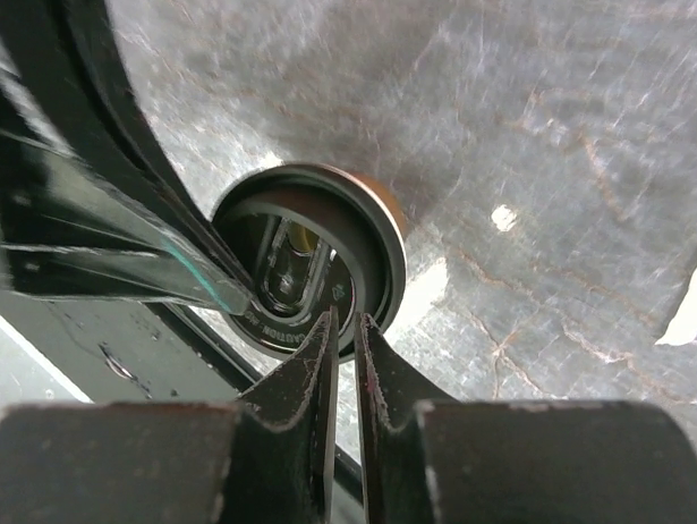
In terms of distance from the camera, does the surface at column 116, row 318 exceed the surface at column 657, row 334? Answer: Yep
From where this photo was taken, how far away is the surface at column 448, row 10 (centimeters)? Roughly is fine. Tell me briefly. Answer: About 23 cm.
Which is the more distant of the surface at column 638, row 346 and the surface at column 115, row 356? Tell me briefly. Answer: Probably the surface at column 115, row 356.
How far into the scene is the surface at column 287, row 108, counting from the camera (centimeters)? Roughly is fine. Tell me briefly. Answer: Depth: 26 cm.
How much distance lies between the surface at column 638, row 346 and the surface at column 115, row 356, point to point (centimeters)? Roughly is fine. Tell me briefly. Answer: Roughly 37 cm.
Estimate the distance from the camera to the surface at column 363, row 31. Use centimeters. Roughly is fine. Tell me briefly. Answer: It's roughly 24 cm from the lens.
Determine the distance from the surface at column 287, row 108 to the surface at column 448, row 10. Use centimeters. Roughly is fine. Tell me briefly. Answer: They're about 10 cm apart.
